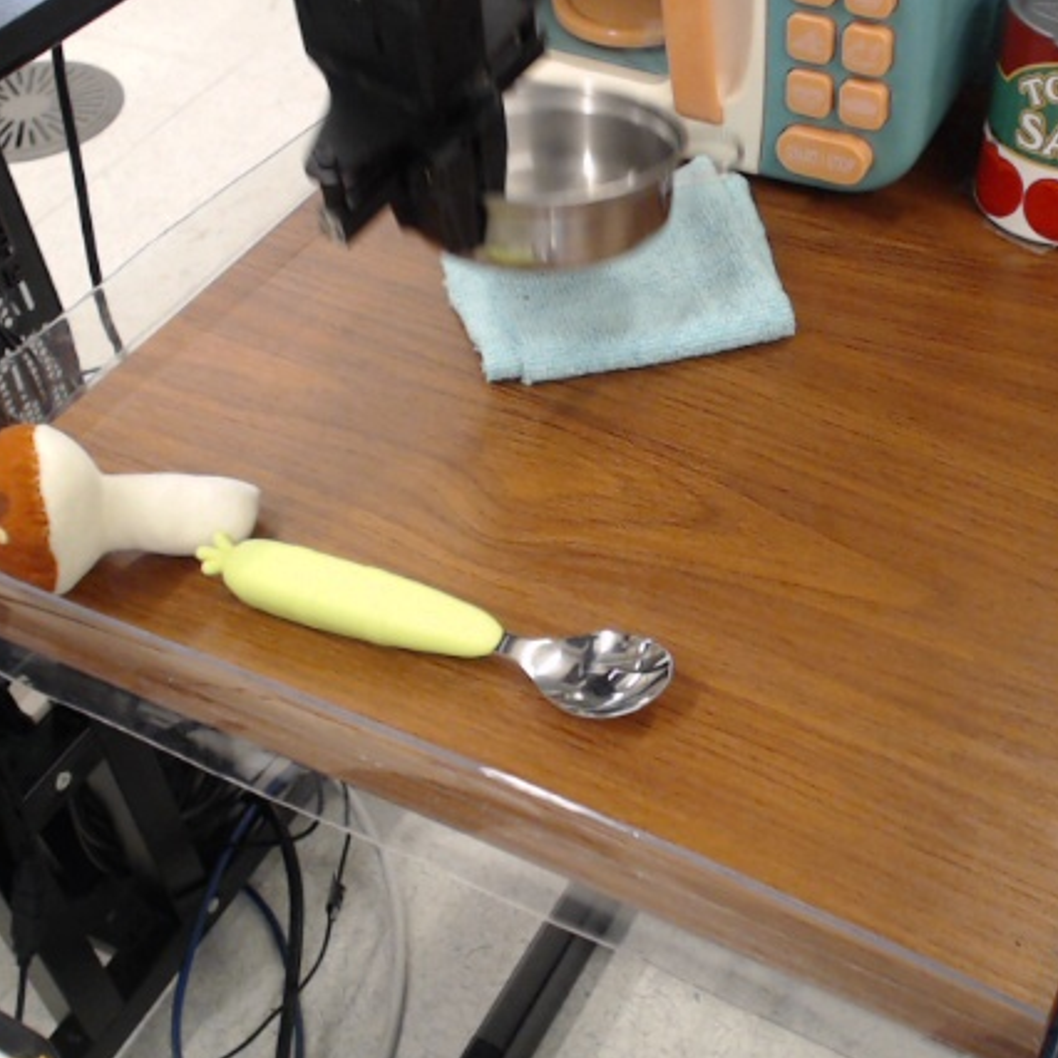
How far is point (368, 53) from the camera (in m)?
0.422
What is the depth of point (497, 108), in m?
0.452
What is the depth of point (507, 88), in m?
0.454
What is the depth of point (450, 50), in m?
0.420
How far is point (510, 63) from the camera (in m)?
0.466
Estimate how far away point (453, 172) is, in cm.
44.7
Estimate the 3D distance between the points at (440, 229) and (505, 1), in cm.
7.1
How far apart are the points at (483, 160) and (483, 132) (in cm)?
1.2
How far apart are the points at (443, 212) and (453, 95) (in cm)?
3.9
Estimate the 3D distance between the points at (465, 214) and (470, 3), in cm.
7.1
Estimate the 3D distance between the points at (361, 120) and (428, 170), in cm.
2.5
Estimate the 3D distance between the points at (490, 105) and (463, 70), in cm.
2.3
